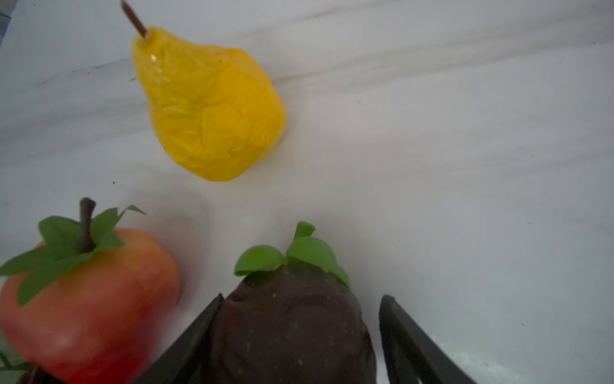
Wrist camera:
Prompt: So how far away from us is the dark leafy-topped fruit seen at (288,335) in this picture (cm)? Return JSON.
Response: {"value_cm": 6.0}

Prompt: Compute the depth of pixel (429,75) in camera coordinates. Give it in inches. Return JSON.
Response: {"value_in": 4.2}

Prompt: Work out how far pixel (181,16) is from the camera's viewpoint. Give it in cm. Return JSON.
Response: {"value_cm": 13.2}

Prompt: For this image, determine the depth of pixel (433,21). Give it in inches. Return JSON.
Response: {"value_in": 4.3}

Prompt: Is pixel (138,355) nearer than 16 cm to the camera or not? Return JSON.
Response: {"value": true}

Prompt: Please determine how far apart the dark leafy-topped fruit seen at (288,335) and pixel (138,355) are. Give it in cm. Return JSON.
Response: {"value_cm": 7.5}

